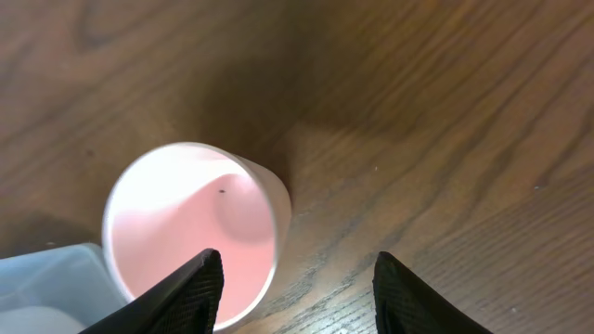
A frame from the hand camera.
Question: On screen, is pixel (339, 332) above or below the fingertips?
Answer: below

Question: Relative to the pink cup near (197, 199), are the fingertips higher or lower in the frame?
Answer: lower

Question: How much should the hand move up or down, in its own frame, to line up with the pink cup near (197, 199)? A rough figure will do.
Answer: down by 0.03 m

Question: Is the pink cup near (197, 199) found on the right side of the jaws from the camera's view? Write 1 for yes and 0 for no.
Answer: 0

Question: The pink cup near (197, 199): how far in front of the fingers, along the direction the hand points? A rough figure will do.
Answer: 0.09 m

